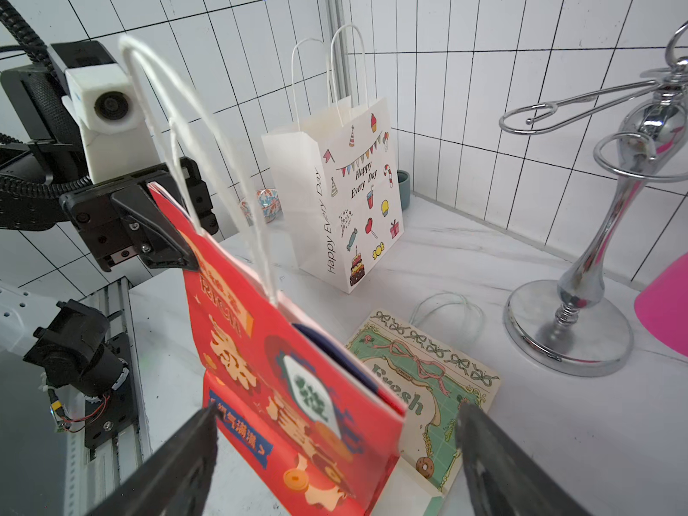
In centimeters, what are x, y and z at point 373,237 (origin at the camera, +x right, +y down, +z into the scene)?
(5.6, -3.7, 56.4)

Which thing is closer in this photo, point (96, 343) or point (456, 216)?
point (96, 343)

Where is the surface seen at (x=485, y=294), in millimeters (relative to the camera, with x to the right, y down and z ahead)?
(238, 58, 496)

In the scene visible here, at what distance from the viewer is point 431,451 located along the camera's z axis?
343mm

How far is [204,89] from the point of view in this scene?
2.062 ft

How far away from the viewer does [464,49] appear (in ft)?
1.742

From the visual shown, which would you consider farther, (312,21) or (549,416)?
(312,21)

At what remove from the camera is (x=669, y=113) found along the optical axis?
0.246 metres

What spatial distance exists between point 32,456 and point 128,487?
0.579 meters

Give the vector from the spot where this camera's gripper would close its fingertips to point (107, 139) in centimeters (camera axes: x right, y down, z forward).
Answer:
(-16.0, -12.7, 9.8)

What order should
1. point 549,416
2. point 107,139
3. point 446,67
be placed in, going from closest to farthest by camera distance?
point 107,139 → point 549,416 → point 446,67

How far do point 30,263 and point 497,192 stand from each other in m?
0.979

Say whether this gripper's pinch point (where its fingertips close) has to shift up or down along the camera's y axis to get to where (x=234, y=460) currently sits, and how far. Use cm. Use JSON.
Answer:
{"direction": "down", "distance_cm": 19.5}

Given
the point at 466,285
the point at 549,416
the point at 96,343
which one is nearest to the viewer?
the point at 549,416

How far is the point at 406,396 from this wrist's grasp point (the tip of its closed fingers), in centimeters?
33.1

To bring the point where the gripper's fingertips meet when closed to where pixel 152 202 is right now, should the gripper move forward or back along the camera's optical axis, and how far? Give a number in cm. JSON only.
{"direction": "forward", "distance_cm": 10.7}

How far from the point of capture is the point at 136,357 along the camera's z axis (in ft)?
1.670

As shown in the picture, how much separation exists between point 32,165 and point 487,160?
0.676m

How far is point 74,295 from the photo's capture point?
0.647 metres

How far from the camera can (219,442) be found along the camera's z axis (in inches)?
15.26

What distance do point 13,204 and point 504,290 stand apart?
2.077 ft

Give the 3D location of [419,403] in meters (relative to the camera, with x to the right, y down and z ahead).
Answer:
(0.098, 0.177, 0.381)

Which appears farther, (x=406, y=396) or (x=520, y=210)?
(x=520, y=210)

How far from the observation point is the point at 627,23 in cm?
36.8

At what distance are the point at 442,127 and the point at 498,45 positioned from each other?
0.170m

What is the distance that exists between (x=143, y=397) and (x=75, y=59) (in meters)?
0.455

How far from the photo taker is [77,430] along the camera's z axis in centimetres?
41.8
